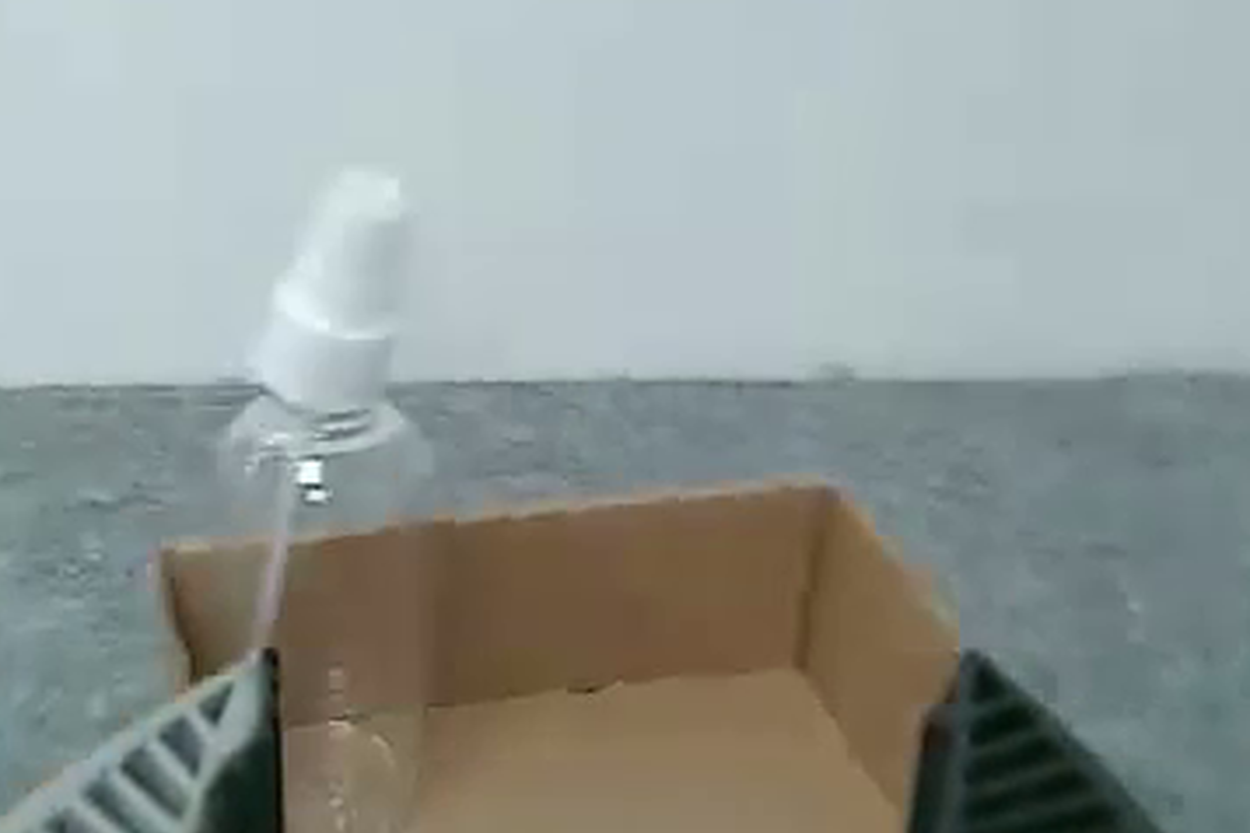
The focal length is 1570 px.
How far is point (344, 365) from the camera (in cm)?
27.8
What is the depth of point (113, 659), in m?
0.383
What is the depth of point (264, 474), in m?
0.294
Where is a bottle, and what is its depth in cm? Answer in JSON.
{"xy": [320, 460], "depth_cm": 29.1}
